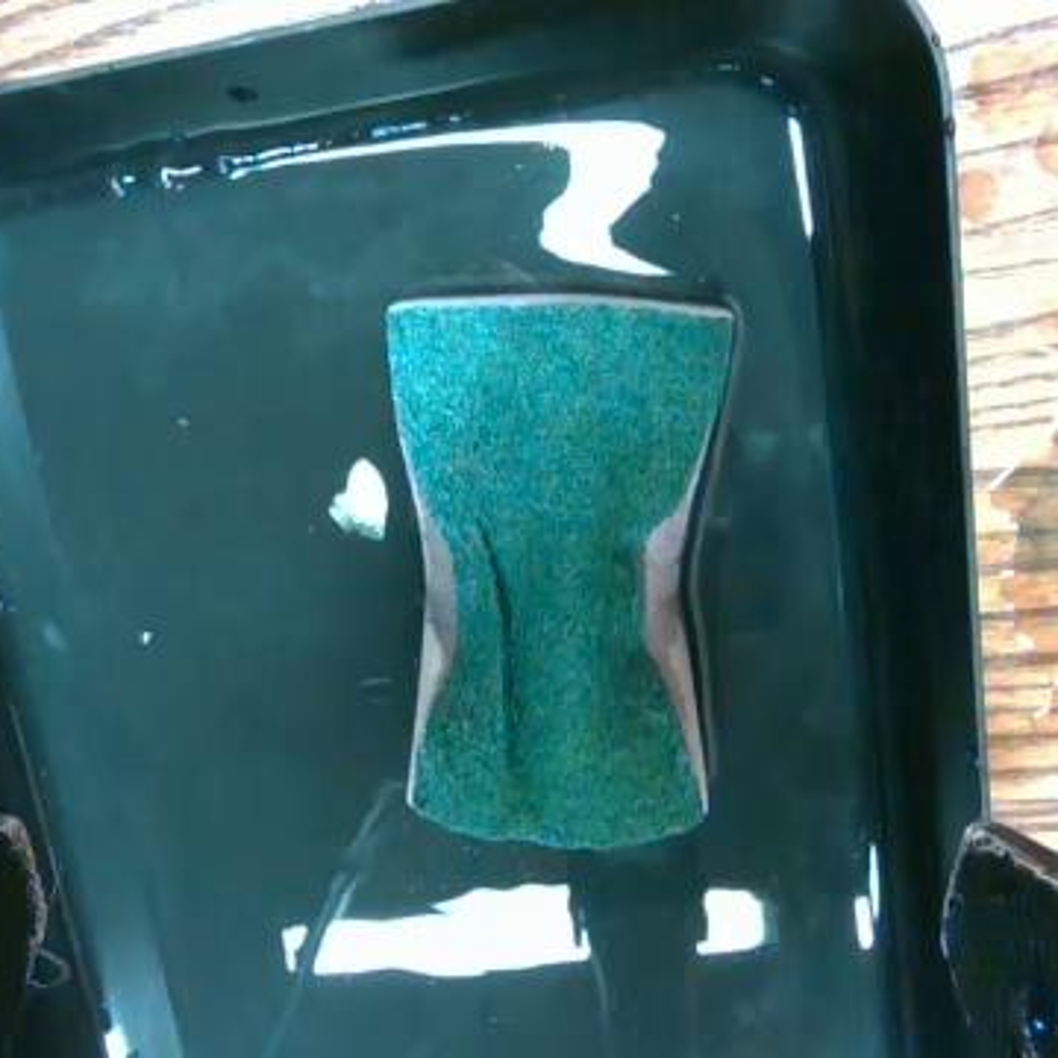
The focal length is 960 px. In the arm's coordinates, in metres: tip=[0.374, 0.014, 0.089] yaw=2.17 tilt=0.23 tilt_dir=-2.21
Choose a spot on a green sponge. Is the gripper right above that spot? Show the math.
Green sponge: pixel (559, 386)
Going straight down, the gripper lands at: (520, 652)
Offset right in the image ≈ 0.005 m
Offset up in the image ≈ 0.043 m
Image right, in the arm's axes = (cos(yaw), sin(yaw)) = (cos(2.17), sin(2.17)) = (-0.564, 0.826)
Image up, in the arm's axes = (-sin(yaw), cos(yaw)) = (-0.826, -0.564)
Move = offset right × image right + offset up × image up = 0.005 × (-0.564, 0.826) + 0.043 × (-0.826, -0.564) = (-0.038, -0.020) m
Goal = tip + move = (0.374, 0.014) + (-0.038, -0.020) = (0.336, -0.006) m
Length of the move = √((-0.038)² + (-0.020)²) = 0.043 m
Lined up (within 0.02 m)? 0.043 ≥ 0.02, so no
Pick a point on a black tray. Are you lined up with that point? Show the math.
Black tray: pixel (57, 280)
Going straight down, the gripper lands at: (520, 652)
Offset right in the image ≈ -0.091 m
Offset up in the image ≈ 0.061 m
Image right, in the arm's axes = (cos(yaw), sin(yaw)) = (cos(2.17), sin(2.17)) = (-0.564, 0.826)
Image up, in the arm's axes = (-sin(yaw), cos(yaw)) = (-0.826, -0.564)
Move = offset right × image right + offset up × image up = -0.091 × (-0.564, 0.826) + 0.061 × (-0.826, -0.564) = (0.001, -0.110) m
Goal = tip + move = (0.374, 0.014) + (0.001, -0.110) = (0.375, -0.096) m
Length of the move = √(0.001² + (-0.110)²) = 0.110 m
Lined up (within 0.02 m)? 0.110 ≥ 0.02, so no
